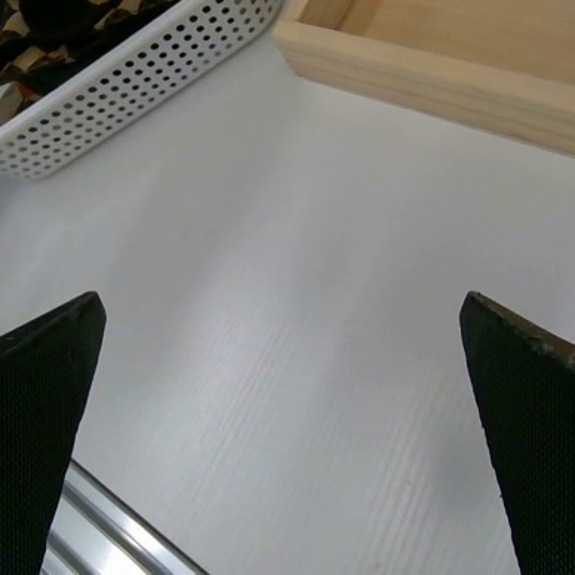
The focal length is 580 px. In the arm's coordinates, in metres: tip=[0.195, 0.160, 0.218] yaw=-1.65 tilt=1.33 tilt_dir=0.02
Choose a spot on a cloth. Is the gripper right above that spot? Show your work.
Cloth: at (49, 18)
Going straight down, the gripper lands at: (427, 405)
Gap right in the image ≈ -0.238 m
Gap up in the image ≈ 0.282 m
Image right, in the arm's axes = (cos(yaw), sin(yaw)) = (cos(-1.65), sin(-1.65)) = (-0.079, -0.997)
Image up, in the arm's axes = (-sin(yaw), cos(yaw)) = (0.997, -0.079)
Move = gap right × image right + gap up × image up = -0.238 × (-0.079, -0.997) + 0.282 × (0.997, -0.079) = (0.300, 0.215) m
New position = tip + move = (0.195, 0.160) + (0.300, 0.215) = (0.495, 0.375) m
Length of the move = √(0.300² + 0.215²) = 0.369 m
Lined up (within 0.02 m)? 0.369 ≥ 0.02, so no
